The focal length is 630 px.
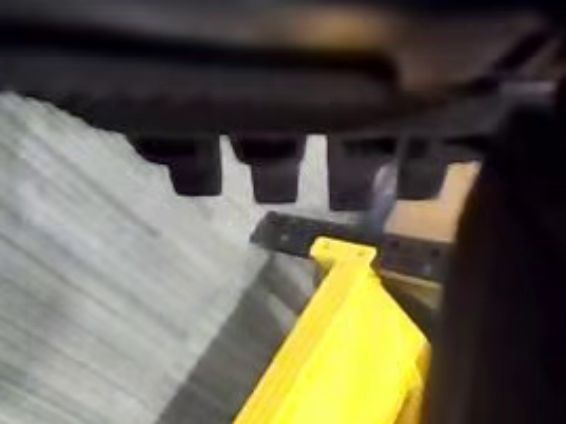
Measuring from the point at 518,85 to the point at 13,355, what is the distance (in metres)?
0.72

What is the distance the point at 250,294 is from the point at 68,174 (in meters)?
0.29

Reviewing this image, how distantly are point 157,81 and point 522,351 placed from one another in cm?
4.4

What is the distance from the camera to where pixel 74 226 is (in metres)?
0.71

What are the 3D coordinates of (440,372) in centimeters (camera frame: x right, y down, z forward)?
(1.7, 1.8, 6.7)

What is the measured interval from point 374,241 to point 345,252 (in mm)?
36

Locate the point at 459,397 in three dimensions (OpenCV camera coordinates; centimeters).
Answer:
(1.8, 1.9, 6.2)

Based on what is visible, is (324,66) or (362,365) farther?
(362,365)

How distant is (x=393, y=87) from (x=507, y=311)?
25 mm

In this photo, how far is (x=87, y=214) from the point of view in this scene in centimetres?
72.1

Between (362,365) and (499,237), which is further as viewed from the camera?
(362,365)

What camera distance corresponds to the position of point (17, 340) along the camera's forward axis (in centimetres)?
69.2

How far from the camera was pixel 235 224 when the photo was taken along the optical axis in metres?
0.84

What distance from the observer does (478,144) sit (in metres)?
0.10

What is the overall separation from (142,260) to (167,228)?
1.93 inches

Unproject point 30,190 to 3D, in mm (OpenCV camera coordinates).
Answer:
(-263, -19, 682)

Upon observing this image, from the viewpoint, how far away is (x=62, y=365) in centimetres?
72.3

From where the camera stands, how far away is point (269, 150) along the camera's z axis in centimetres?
12.5

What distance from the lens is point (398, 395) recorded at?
72.9 centimetres

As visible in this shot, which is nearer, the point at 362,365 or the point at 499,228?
the point at 499,228

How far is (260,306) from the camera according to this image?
0.88 meters
